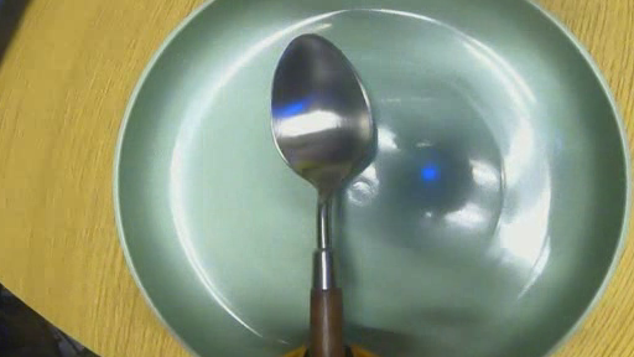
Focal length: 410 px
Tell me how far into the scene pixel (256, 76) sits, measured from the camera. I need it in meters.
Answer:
That's 0.172 m.
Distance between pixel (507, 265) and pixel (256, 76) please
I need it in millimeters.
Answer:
approx 142 mm
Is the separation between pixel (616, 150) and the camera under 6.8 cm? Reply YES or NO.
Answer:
NO
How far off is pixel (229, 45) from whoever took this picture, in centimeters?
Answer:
About 16.7 cm from the camera.
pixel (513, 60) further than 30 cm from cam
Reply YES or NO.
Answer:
NO
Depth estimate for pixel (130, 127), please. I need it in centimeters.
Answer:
Close to 15.8 cm.
